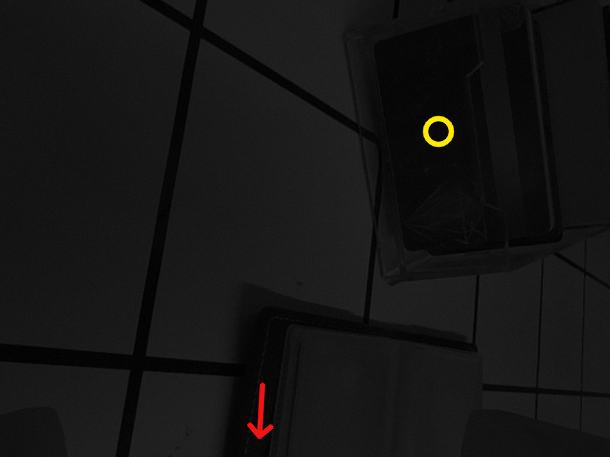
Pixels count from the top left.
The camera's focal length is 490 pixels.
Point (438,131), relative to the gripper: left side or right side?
right
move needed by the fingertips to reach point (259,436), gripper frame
1mm to the left, 43mm down and 39mm forward
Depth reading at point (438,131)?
190mm
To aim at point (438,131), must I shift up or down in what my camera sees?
up
